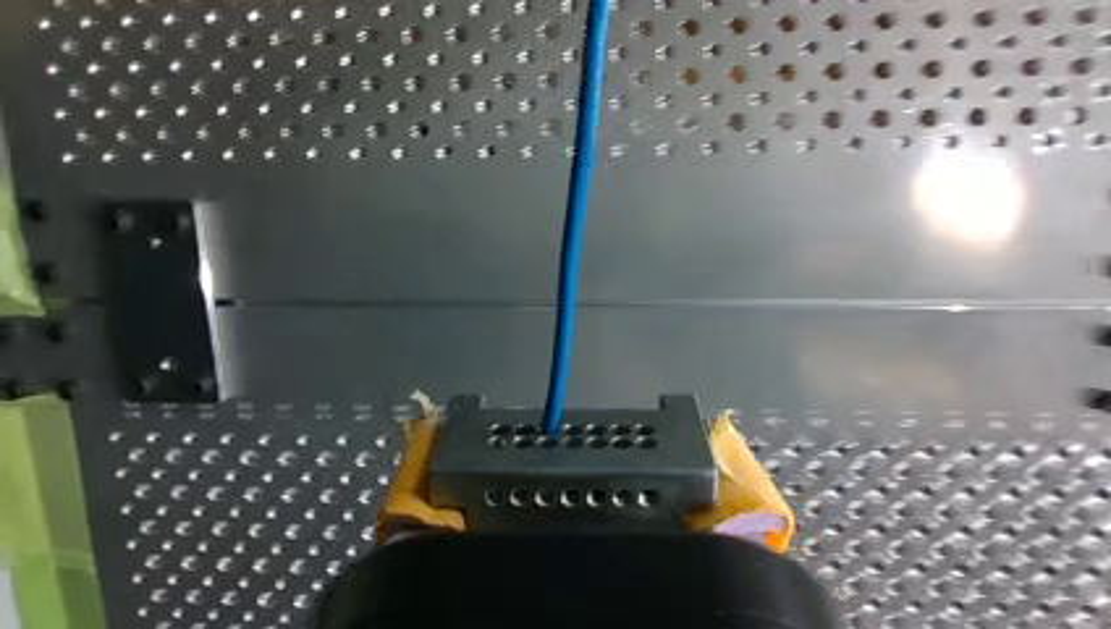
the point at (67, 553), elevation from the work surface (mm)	0
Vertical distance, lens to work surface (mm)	360
